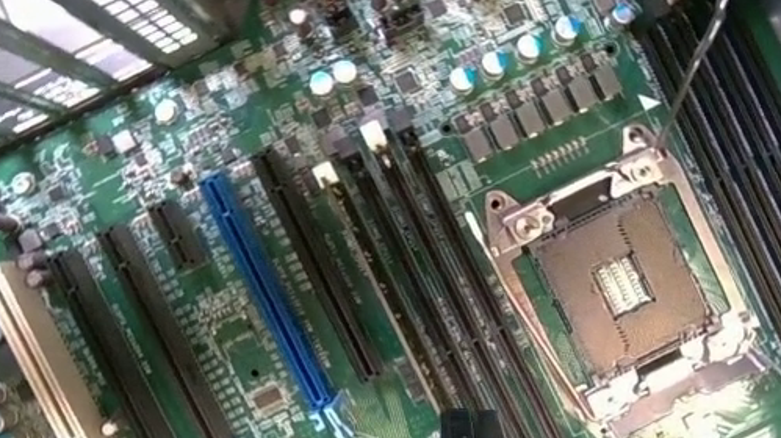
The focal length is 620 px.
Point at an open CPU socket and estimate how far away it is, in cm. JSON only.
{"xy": [623, 288], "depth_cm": 22.5}
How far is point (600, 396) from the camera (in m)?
0.22
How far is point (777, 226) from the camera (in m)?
0.22
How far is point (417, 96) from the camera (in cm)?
22.4
